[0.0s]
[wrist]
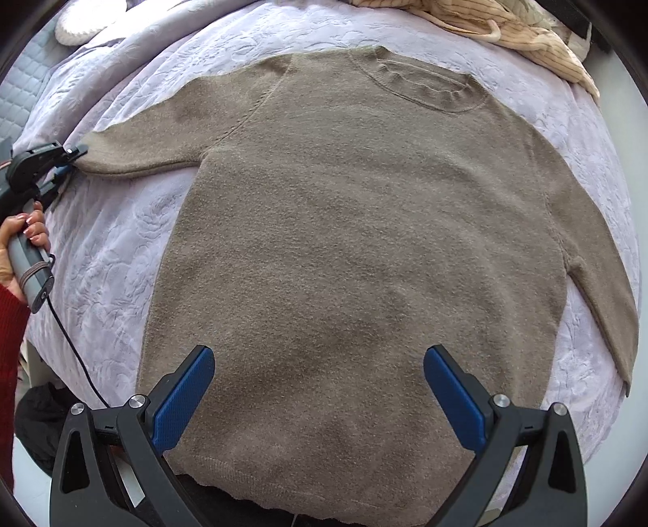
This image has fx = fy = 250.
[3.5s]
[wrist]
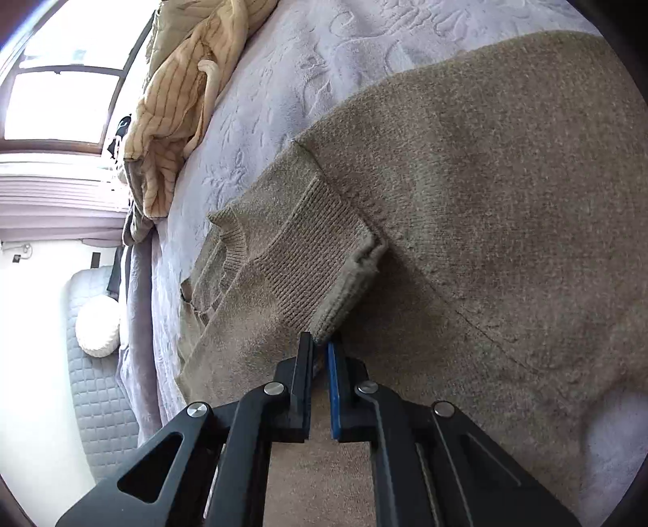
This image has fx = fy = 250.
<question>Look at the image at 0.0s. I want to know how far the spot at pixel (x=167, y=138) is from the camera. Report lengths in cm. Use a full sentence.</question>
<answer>The spot at pixel (x=167, y=138) lies at roughly 22.8 cm from the camera.</answer>
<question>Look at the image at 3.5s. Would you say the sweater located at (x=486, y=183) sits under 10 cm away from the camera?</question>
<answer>yep</answer>
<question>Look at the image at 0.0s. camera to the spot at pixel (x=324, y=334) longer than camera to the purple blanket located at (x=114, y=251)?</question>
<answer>nope</answer>
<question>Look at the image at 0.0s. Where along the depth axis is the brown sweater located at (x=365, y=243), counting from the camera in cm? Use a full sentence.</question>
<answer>Seen from the camera, the brown sweater located at (x=365, y=243) lies at a depth of 18.7 cm.</answer>
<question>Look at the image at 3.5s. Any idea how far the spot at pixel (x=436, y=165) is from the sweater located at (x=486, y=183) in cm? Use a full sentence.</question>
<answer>The distance from the spot at pixel (x=436, y=165) to the sweater located at (x=486, y=183) is 2.0 cm.</answer>
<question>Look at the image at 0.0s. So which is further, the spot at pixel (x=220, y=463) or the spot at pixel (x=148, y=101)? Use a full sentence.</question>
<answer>Between the spot at pixel (x=148, y=101) and the spot at pixel (x=220, y=463), the one that lies farther from the camera is the spot at pixel (x=148, y=101).</answer>
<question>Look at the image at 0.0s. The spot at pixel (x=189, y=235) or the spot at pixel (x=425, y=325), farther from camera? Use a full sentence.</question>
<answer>Of the spot at pixel (x=189, y=235) and the spot at pixel (x=425, y=325), the camera is farther from the spot at pixel (x=189, y=235).</answer>
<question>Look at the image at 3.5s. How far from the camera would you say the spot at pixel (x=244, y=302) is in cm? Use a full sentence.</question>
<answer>The spot at pixel (x=244, y=302) appears at a camera distance of 17.2 cm.</answer>
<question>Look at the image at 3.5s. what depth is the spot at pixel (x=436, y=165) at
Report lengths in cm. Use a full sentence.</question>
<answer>The camera sees the spot at pixel (x=436, y=165) at a depth of 7.9 cm.</answer>
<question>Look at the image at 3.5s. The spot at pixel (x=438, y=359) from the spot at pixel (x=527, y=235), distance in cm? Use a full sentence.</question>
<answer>The distance separating the spot at pixel (x=438, y=359) and the spot at pixel (x=527, y=235) is roughly 5.5 cm.</answer>
